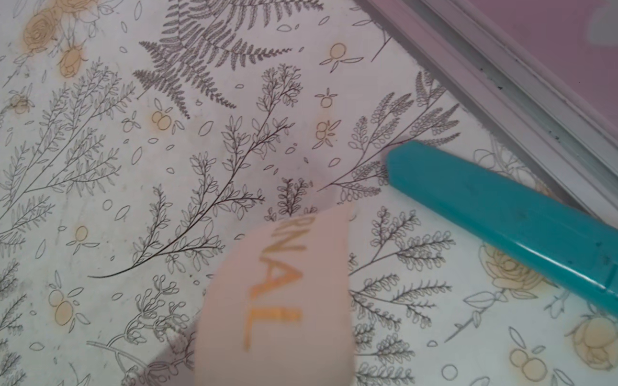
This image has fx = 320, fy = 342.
Prompt: Camera distance of point x=515, y=22?
Response: 180 mm

Prompt: Distance from point x=75, y=293 to point x=549, y=333?
Response: 233 mm

Prompt: So how far away from us is point x=153, y=219 in this picture?
Response: 174 mm

Prompt: So how far away from us is point x=214, y=108 in this picture?
Response: 177 mm

Prompt: Which is closer: point x=549, y=333, point x=147, y=159?
Response: point x=549, y=333

Prompt: Point x=263, y=218 — depth?
Response: 169 mm

Prompt: Is point x=75, y=293 out past 80 mm from the camera? True or false?
Response: true

